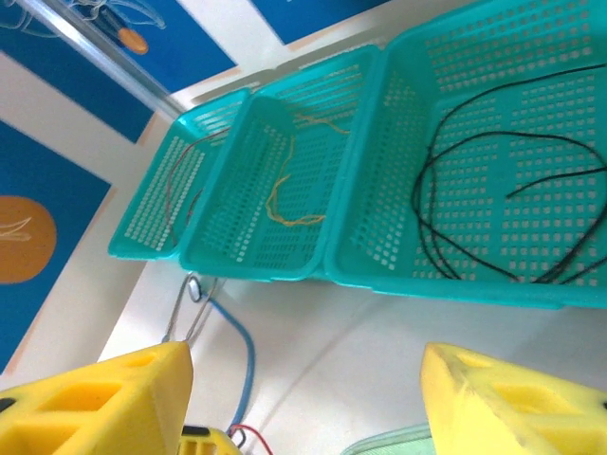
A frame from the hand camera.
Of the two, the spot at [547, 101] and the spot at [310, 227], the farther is the spot at [310, 227].
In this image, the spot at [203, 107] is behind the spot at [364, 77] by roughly 22.7 cm.
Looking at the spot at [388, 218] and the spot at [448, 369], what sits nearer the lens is the spot at [448, 369].
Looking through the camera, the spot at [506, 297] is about 26.0 cm away.
